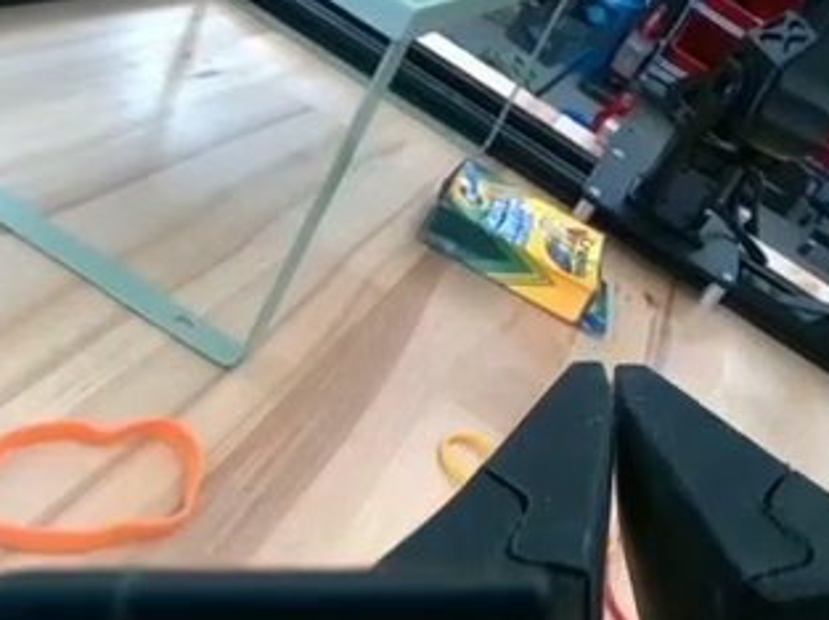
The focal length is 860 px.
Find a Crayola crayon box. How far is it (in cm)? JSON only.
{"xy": [509, 234], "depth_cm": 47.3}
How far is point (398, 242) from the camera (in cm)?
45.1
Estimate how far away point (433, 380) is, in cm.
37.2
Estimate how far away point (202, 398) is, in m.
0.297
